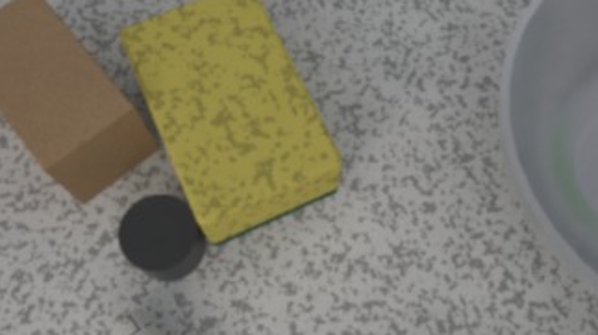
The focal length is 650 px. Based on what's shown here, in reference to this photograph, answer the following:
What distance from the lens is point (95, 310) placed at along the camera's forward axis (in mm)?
256

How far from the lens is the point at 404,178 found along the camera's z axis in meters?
0.272

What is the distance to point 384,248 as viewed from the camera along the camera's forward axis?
26.2 centimetres

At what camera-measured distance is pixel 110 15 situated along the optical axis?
0.299 m

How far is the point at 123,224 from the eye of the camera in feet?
0.797

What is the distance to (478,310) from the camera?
25.4cm

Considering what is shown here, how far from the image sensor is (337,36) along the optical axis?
0.967 ft
